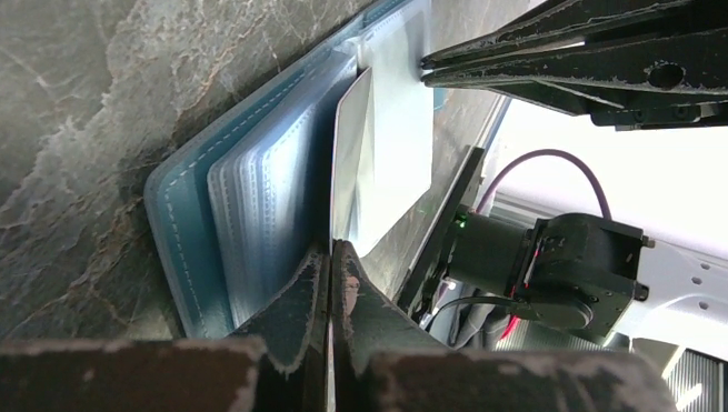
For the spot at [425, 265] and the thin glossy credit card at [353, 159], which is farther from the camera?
The spot at [425, 265].
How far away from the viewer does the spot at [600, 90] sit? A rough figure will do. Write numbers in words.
One hundred ninety-one millimetres.
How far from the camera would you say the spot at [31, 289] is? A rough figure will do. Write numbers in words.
Seventy-eight millimetres.
